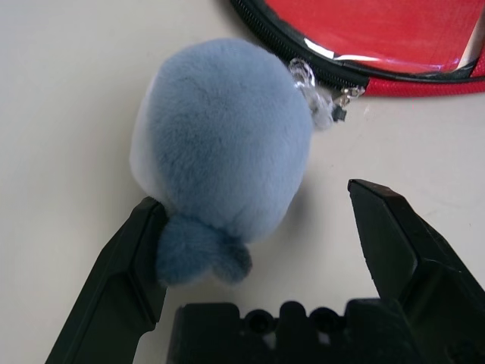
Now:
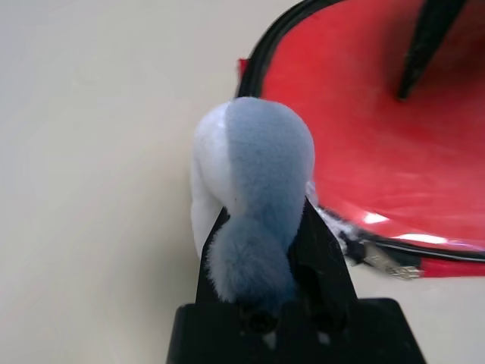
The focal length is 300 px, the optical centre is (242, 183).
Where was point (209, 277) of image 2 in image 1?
on the gripper
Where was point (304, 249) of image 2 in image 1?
on the gripper
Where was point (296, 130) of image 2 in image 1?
moved
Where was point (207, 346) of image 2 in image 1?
on the gripper
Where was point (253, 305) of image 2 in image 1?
on the gripper
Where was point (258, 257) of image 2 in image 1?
on the gripper
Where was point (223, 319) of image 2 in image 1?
on the gripper
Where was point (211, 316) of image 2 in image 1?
on the gripper
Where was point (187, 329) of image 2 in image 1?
on the gripper
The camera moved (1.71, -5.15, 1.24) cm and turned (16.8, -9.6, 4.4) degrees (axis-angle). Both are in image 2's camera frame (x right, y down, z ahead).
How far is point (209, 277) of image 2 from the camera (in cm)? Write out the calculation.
In image 1: it moves with the camera, so can't triangulate
Estimated depth: about 7.4 cm
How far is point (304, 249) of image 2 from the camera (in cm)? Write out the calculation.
In image 1: it moves with the camera, so can't triangulate
Estimated depth: about 8.1 cm
